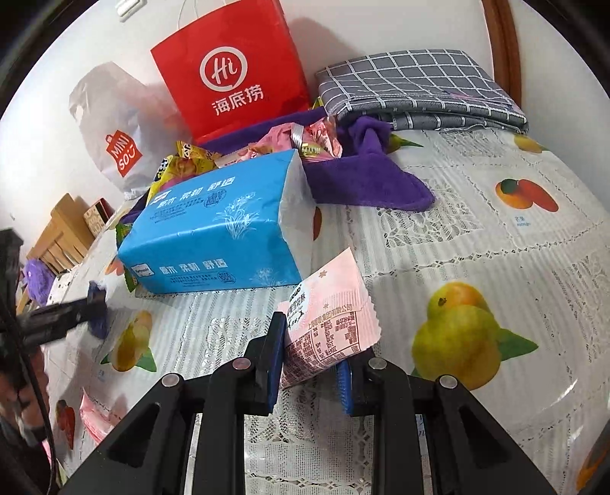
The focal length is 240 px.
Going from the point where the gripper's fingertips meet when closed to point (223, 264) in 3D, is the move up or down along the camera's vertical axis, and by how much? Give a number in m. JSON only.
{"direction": "up", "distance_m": 0.033}

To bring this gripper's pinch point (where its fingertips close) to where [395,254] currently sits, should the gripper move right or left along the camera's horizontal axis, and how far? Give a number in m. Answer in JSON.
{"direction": "right", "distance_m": 0.055}

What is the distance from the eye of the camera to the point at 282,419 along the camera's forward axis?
0.319 feet

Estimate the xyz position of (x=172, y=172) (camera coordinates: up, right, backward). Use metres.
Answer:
(0.110, -0.172, -0.245)

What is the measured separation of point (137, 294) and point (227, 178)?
15.8cm

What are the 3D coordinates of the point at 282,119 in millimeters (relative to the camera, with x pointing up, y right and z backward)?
(225, -44, -329)

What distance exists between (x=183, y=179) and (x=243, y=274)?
0.196 meters

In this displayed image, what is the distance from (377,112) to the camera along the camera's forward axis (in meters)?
0.247

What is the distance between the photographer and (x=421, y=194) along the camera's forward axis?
6.54 inches

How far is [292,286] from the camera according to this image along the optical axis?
153 millimetres

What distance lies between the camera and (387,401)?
56 millimetres

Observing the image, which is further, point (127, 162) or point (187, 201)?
point (127, 162)

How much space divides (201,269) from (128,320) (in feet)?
0.384

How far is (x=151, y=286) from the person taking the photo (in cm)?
17.4

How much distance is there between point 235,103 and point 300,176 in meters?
0.282

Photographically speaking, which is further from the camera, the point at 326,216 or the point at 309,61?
the point at 309,61

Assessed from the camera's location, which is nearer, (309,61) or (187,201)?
(187,201)

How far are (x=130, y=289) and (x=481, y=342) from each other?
299 millimetres

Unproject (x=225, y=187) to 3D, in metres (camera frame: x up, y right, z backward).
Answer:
(0.047, -0.056, -0.143)

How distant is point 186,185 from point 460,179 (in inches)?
9.77

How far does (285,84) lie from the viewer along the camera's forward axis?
29.8cm

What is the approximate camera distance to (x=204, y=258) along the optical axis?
14.1cm

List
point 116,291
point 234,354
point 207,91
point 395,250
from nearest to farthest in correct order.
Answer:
point 234,354, point 395,250, point 116,291, point 207,91

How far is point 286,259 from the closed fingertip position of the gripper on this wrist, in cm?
4.0

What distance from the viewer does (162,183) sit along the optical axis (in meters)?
0.242

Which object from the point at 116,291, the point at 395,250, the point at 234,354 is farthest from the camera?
the point at 116,291

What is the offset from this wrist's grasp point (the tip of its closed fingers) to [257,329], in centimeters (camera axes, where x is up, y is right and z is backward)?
(-0.7, -3.3, -0.9)
